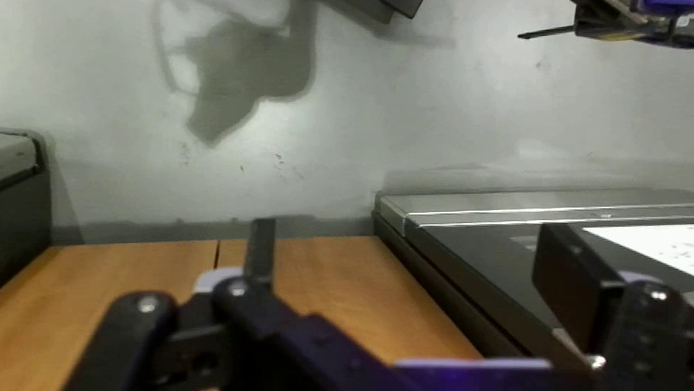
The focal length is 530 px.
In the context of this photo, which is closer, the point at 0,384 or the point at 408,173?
the point at 0,384

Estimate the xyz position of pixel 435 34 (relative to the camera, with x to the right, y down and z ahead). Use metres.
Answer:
(0.204, -0.375, 1.239)

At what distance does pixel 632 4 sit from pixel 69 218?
115.5 centimetres

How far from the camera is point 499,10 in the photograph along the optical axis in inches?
49.48

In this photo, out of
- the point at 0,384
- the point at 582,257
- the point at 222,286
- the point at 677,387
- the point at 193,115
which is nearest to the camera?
the point at 677,387

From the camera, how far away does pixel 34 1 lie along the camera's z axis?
1.07 meters

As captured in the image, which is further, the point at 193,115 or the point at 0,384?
the point at 193,115

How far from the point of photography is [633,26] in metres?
0.46

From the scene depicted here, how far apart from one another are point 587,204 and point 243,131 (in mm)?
752

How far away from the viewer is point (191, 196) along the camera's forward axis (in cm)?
121.1

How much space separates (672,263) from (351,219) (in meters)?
0.69

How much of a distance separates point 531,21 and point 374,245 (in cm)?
66.7

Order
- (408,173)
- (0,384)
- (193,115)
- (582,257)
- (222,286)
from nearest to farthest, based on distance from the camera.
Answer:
(222,286) → (582,257) → (0,384) → (193,115) → (408,173)

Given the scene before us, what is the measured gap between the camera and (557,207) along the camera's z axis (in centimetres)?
105.4

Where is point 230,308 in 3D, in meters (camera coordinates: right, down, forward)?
(-0.025, 0.024, 0.109)

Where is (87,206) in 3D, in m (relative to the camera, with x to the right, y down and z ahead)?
(-0.595, 0.025, 1.168)

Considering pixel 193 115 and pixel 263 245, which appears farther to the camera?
pixel 193 115

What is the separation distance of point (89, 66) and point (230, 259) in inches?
21.49

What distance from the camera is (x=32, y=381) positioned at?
56.0 centimetres

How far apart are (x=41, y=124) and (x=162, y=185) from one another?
0.29 m

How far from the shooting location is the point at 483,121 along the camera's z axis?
1300mm

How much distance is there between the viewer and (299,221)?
1269mm

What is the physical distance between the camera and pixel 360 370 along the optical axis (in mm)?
86
